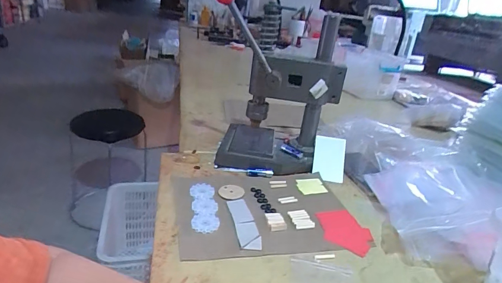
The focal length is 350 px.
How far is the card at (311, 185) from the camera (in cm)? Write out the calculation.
Endpoints: (297, 188), (324, 186)
Actual span: about 5.0 cm
Apparent span = sqrt((324 - 297)^2 + (188 - 186)^2) = 27 px
Distance = focal length * actual span / apparent span = 350 * 5.0 / 27 = 64.8 cm
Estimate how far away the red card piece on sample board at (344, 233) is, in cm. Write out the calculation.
Endpoints: (315, 213), (371, 241)
Actual span: about 9.4 cm
Apparent span = sqrt((371 - 315)^2 + (241 - 213)^2) = 63 px
Distance = focal length * actual span / apparent span = 350 * 9.4 / 63 = 52.2 cm
